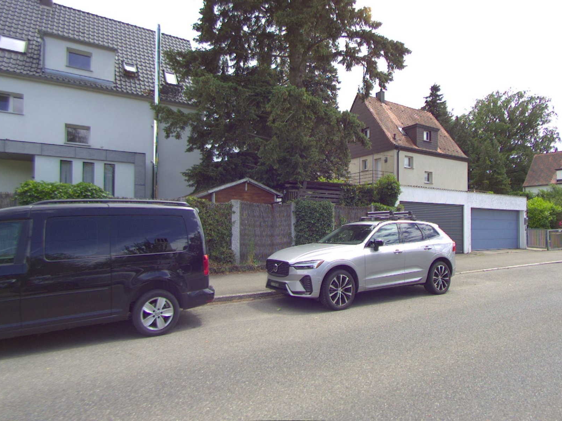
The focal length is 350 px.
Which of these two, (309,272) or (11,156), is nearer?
(309,272)

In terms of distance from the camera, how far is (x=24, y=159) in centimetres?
1422

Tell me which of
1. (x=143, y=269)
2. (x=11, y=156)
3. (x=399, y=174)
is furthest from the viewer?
(x=399, y=174)

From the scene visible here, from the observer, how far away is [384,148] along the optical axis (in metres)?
25.7

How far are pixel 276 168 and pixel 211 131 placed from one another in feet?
9.76

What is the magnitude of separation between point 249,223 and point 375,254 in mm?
4798

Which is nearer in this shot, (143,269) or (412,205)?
(143,269)

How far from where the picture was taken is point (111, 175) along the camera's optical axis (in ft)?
45.7

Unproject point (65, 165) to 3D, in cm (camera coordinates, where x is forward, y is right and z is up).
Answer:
(1346, -822, 166)

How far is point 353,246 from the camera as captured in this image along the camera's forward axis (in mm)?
6581

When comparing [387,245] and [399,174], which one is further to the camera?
[399,174]

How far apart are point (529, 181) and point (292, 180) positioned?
51.2 metres

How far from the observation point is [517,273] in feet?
33.9

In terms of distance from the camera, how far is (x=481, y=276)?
9703 mm

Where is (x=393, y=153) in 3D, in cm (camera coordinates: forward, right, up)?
(2510, 822, 400)

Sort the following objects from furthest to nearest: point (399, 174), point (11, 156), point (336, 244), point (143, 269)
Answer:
point (399, 174) → point (11, 156) → point (336, 244) → point (143, 269)

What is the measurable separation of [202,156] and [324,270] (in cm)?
1025

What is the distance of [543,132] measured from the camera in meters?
57.5

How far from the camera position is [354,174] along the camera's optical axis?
28421 mm

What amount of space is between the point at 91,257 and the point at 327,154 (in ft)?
63.6

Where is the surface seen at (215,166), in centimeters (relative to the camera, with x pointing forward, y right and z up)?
(1399, -261, 172)

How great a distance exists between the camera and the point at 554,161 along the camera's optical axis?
1908 inches

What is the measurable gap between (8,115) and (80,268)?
13292 mm
